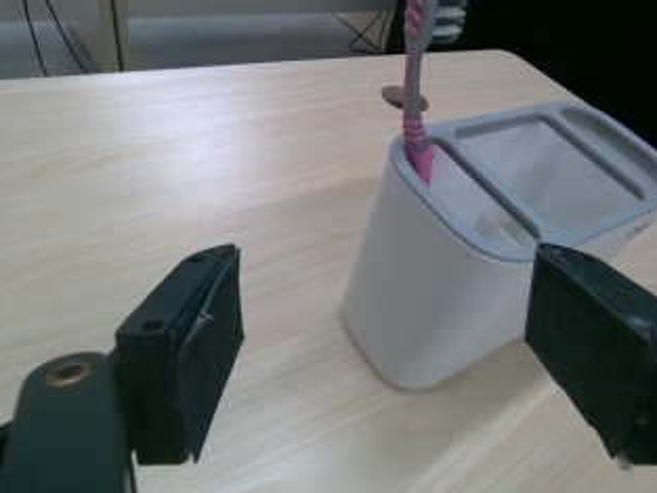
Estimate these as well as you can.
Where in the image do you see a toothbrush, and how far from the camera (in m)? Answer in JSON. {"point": [414, 89], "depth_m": 0.161}
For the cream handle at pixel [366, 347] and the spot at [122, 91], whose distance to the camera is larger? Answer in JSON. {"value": null}
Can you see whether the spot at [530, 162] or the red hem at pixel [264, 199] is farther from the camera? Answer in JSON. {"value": null}
